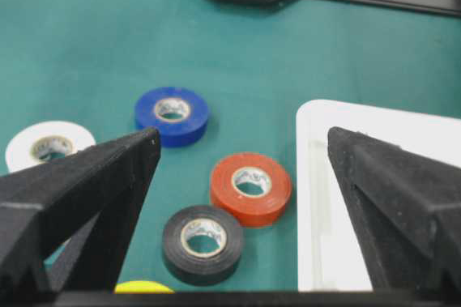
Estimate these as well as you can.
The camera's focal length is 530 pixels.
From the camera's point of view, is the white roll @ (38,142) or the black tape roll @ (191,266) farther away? The white roll is deeper.
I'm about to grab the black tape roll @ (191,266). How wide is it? Roughly 6.2 cm.
